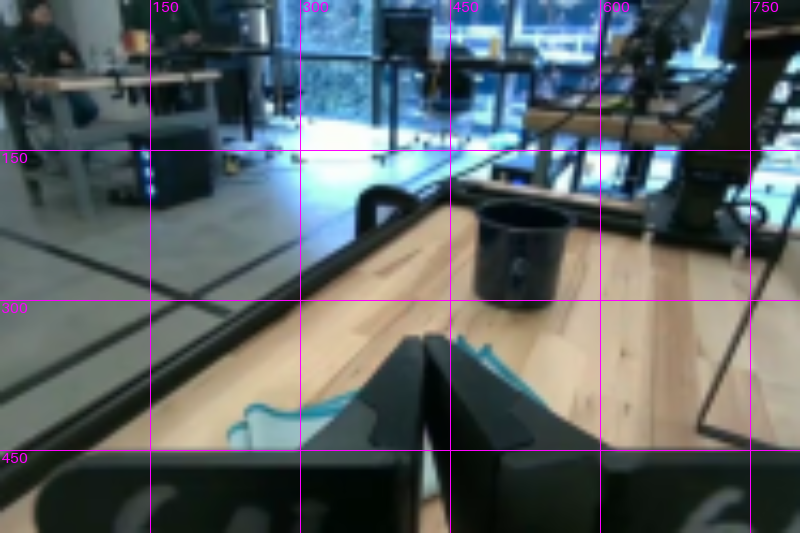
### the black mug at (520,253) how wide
Approx. 85 mm

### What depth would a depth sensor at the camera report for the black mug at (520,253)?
Approx. 469 mm

